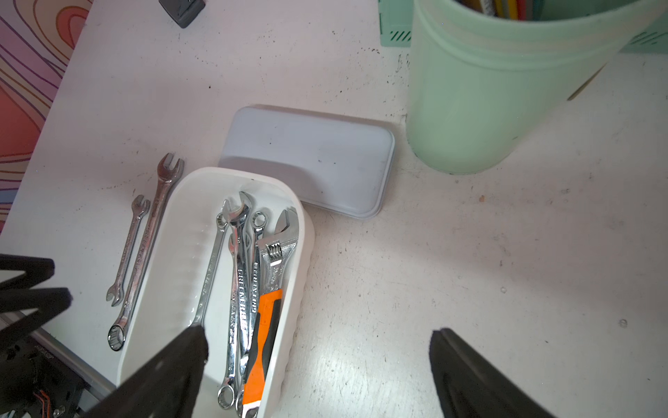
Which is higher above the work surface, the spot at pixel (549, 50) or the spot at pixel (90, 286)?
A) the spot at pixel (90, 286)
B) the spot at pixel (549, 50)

B

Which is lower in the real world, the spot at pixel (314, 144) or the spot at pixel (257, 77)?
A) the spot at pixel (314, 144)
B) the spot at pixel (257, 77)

B

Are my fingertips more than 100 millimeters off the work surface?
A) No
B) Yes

B

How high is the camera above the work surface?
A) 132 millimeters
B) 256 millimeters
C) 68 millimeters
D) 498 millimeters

B

